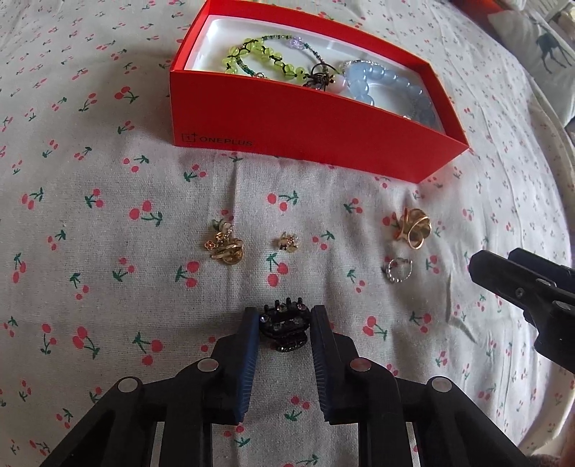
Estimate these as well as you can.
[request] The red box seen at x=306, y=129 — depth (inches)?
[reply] about 5.3 in
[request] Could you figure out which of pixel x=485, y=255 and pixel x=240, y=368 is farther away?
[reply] pixel x=485, y=255
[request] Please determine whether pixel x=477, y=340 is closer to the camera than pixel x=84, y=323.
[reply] no
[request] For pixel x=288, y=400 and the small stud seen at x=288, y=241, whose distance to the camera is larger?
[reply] the small stud seen at x=288, y=241
